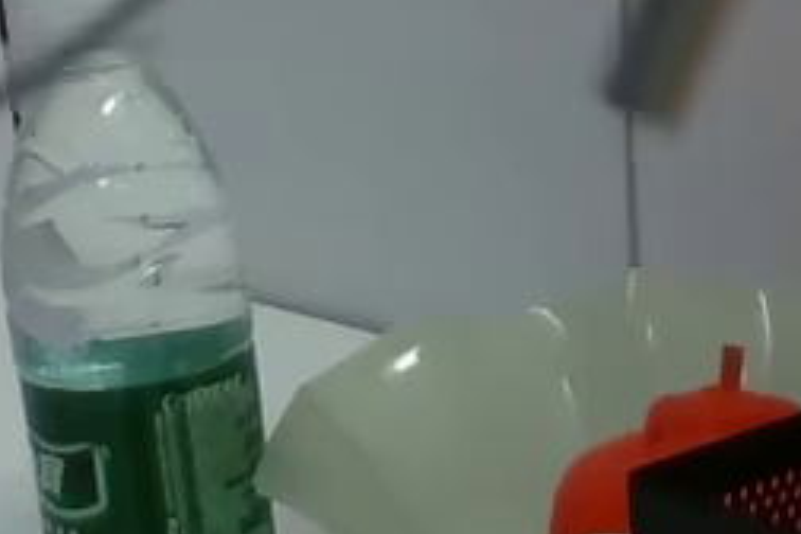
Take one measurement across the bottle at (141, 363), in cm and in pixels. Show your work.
Real span ~ 5.6 cm
Endpoints: (25, 380), (251, 348)
Span in the image = sqrt((251 - 25)**2 + (380 - 348)**2) = 228 px
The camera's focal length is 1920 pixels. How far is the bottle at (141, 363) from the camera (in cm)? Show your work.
Depth = focal length * real span / span in the image = 1920 * 5.6 / 228 = 47.2 cm
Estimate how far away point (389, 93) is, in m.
0.71
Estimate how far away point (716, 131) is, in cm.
59.1
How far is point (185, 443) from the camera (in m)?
0.46
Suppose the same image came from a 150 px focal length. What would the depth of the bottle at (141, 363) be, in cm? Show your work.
Depth = focal length * real span / span in the image = 150 * 5.6 / 228 = 3.7 cm
